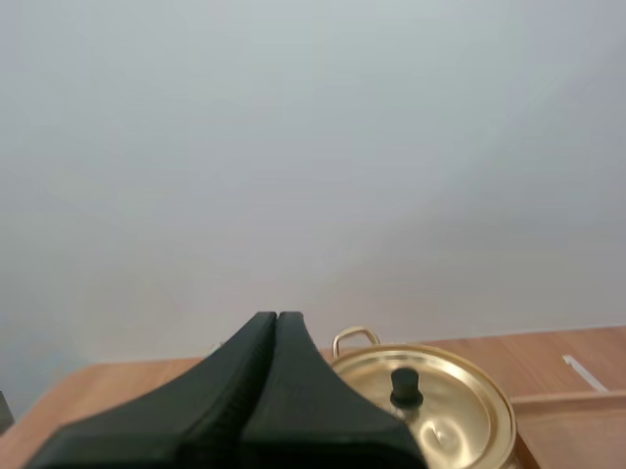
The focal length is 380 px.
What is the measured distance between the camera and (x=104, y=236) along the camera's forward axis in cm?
47.8

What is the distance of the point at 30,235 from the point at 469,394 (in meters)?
0.54

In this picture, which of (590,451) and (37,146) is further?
(37,146)

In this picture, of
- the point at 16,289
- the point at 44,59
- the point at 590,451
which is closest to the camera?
the point at 590,451

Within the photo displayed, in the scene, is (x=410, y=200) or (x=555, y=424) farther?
(x=410, y=200)

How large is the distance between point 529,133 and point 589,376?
293 mm

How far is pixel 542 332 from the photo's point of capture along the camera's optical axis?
526mm

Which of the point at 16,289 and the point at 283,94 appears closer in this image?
the point at 283,94

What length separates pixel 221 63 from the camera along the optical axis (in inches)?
16.38

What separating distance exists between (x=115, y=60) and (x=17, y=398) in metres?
0.51

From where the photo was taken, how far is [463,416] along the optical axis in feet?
0.99

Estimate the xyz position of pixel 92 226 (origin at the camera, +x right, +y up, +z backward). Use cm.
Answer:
(-28.5, 0.9, -47.3)

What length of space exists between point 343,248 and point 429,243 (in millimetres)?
111

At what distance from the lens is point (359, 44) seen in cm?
41.3

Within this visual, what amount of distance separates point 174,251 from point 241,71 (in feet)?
0.77

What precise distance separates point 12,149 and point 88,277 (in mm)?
175

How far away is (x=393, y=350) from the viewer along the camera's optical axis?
0.40m

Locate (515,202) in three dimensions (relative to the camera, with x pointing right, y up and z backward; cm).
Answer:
(24.6, 3.9, -47.5)

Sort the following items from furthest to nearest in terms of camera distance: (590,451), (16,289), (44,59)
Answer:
1. (16,289)
2. (44,59)
3. (590,451)

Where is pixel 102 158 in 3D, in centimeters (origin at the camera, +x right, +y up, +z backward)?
(-25.8, 8.9, -44.6)

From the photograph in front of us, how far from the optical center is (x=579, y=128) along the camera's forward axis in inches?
17.62

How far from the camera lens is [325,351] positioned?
52.5cm

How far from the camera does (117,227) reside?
0.47m
